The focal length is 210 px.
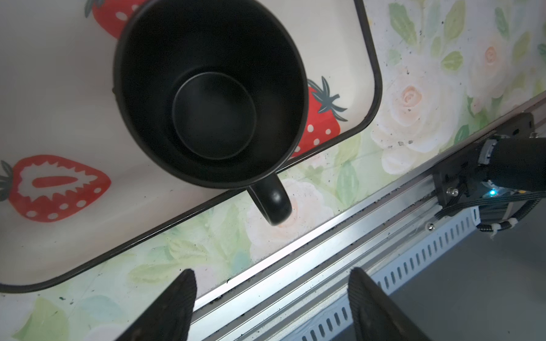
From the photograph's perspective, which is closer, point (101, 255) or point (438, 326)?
point (101, 255)

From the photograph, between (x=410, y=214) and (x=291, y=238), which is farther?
(x=410, y=214)

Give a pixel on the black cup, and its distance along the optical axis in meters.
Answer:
[210, 92], 0.168 meters

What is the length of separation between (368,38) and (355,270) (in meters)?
0.203

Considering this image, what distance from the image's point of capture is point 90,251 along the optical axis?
165 millimetres

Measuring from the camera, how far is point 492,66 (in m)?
0.280

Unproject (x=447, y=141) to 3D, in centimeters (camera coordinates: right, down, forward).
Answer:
(23.0, -3.6, 27.1)

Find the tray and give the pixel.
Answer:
(50, 82)

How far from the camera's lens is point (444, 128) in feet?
0.874

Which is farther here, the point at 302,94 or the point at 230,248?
the point at 230,248

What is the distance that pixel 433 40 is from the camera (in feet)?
0.804

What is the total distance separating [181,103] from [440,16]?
31.3 centimetres

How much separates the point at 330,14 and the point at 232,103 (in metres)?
0.130

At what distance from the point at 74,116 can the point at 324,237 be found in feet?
0.817

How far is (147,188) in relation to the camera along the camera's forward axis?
0.171 metres

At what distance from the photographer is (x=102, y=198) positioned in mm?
163

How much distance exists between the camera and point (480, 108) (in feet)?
0.925

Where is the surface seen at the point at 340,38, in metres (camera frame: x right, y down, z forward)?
(0.067, -0.124, 0.204)

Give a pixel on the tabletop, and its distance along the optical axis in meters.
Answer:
(416,92), 0.246 meters

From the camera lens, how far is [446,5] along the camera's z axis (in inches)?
9.62
